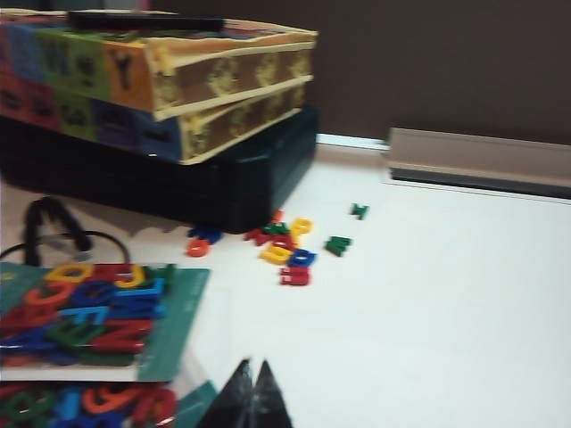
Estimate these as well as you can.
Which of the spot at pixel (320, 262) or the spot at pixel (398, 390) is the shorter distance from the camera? the spot at pixel (398, 390)
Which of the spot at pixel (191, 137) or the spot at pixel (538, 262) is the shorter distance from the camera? the spot at pixel (191, 137)
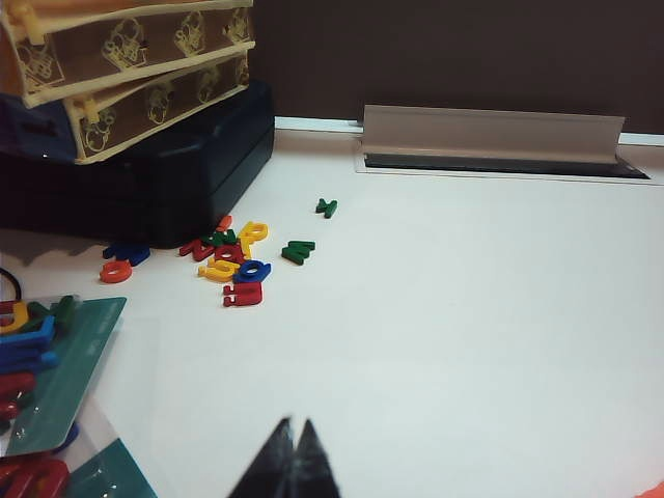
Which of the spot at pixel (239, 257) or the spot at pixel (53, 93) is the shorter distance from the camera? the spot at pixel (53, 93)
